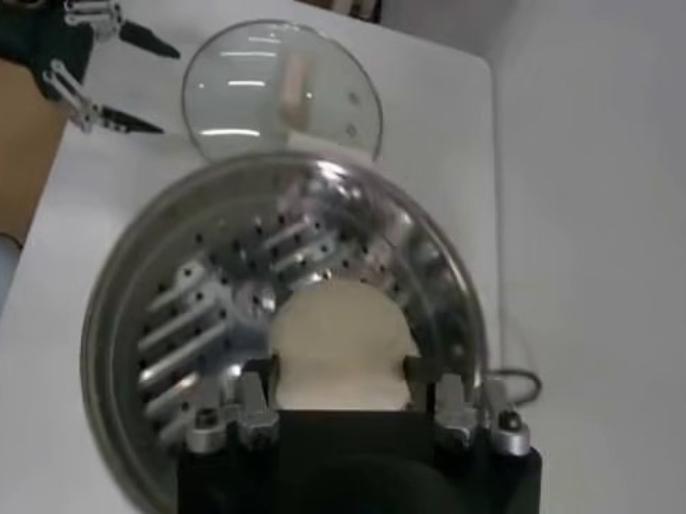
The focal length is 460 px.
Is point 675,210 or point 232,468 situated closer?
point 232,468

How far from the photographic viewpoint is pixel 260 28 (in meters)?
0.661

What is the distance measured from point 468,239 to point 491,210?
0.215 ft

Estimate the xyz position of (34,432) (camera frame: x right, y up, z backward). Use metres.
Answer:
(-0.307, -0.174, -0.436)

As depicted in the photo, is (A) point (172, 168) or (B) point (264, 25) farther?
(B) point (264, 25)

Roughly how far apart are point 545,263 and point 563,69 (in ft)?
0.856

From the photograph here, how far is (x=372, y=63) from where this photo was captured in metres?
0.700

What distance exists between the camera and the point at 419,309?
40.9 centimetres

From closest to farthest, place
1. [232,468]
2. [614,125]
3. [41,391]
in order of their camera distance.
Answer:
[232,468], [41,391], [614,125]

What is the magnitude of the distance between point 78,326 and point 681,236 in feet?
1.943

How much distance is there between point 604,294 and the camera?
1.580 ft

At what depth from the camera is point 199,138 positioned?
0.582 meters

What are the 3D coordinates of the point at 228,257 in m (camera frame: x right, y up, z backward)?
(-0.100, -0.001, -0.393)

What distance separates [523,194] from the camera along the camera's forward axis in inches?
25.35

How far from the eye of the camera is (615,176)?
1.633ft

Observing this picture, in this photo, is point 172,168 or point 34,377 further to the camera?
point 172,168

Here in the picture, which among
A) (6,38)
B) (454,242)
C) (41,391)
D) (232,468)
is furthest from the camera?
(454,242)

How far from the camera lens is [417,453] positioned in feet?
0.471

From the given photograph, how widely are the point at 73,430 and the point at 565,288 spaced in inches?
21.74

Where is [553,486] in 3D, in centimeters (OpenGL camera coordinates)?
(22.9, -25.0, -50.4)

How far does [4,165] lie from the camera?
119.4cm

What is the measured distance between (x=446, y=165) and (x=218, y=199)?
40.4 centimetres

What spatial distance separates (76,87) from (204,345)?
0.277 meters
